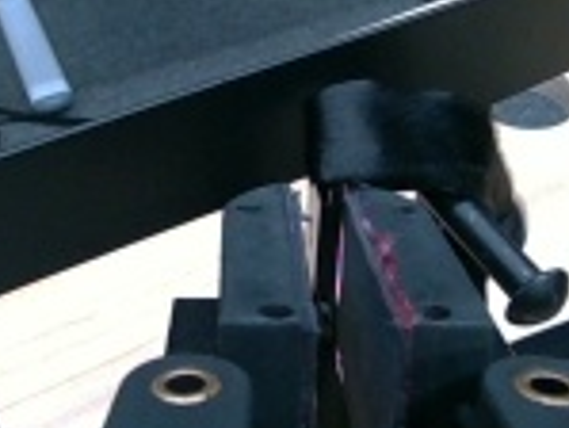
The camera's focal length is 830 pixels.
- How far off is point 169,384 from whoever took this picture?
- 2.7 in
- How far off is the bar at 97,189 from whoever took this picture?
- 4.2 in
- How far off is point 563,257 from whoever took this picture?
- 13.3 in
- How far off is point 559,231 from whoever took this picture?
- 13.7 in
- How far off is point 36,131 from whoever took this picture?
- 52.8 in
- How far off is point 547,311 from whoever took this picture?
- 3.4 in
